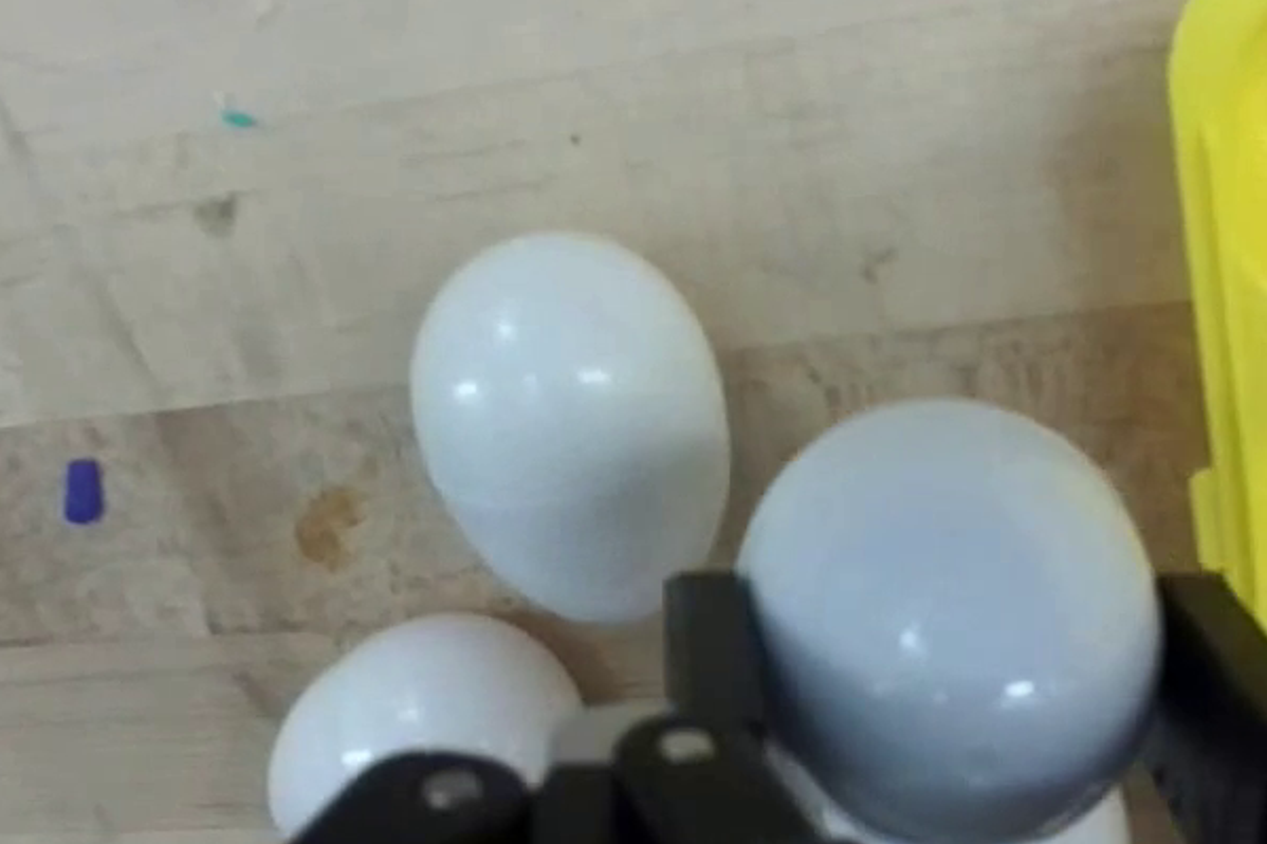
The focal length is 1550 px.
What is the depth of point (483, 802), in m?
0.116
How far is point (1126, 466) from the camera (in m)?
0.242
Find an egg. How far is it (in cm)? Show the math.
Pixel: (563, 371)
Edge pixels: (512, 239), (638, 618)
Span in the image = sqrt((638 - 512)^2 + (618 - 239)^2) = 399 px
Physical span: about 6.0 cm
Distance = focal length * physical span / span in the image = 1550 * 6.0 / 399 = 23.3 cm
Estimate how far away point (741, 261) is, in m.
0.240
